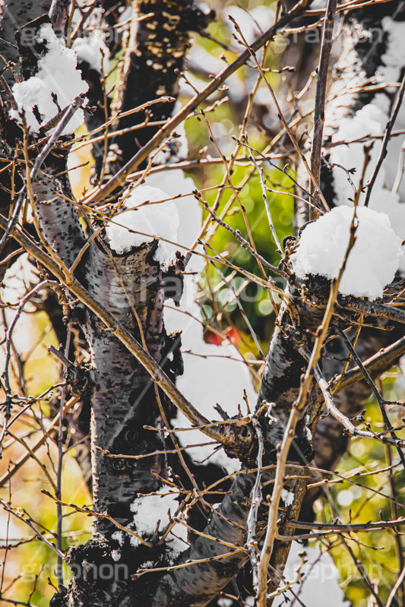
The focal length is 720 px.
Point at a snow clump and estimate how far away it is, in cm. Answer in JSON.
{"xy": [362, 257], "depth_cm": 85.7}
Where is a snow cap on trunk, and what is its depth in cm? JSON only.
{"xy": [50, 83], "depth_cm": 106.1}
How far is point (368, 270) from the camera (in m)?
0.852
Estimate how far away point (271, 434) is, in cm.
101.7
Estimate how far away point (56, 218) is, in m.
1.114
